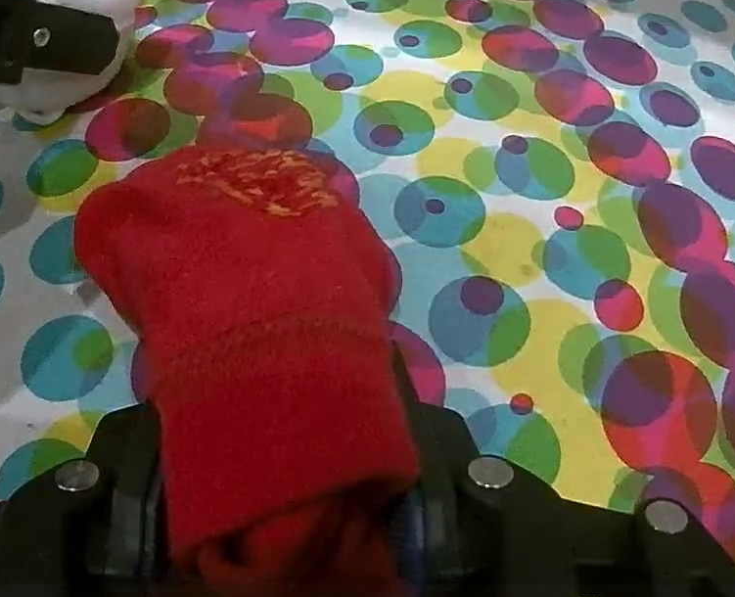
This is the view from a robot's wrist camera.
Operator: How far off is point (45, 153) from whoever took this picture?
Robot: About 17.3 centimetres from the camera.
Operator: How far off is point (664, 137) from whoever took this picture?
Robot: About 17.9 centimetres from the camera.
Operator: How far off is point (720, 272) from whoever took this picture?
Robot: About 15.2 centimetres from the camera.
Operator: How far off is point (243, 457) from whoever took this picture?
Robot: About 7.5 centimetres from the camera.
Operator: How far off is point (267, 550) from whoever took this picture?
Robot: About 7.2 centimetres from the camera.
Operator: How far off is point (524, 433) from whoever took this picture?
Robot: About 13.0 centimetres from the camera.
